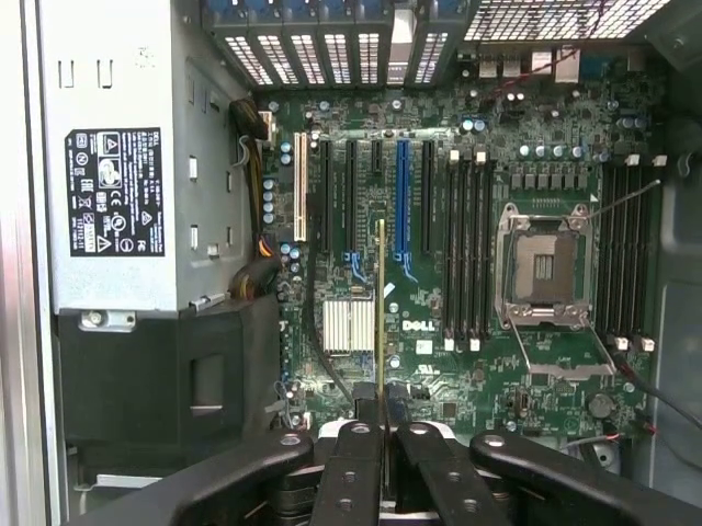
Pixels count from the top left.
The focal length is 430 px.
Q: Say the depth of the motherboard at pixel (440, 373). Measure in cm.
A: About 36.3 cm
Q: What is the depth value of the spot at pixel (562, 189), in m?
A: About 0.346 m
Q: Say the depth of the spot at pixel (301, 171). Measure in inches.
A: About 13.5 in
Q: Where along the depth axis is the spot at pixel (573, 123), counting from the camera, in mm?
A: About 342 mm
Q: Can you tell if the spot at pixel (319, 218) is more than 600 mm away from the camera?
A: No
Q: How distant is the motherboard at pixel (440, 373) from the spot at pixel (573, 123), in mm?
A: About 229 mm
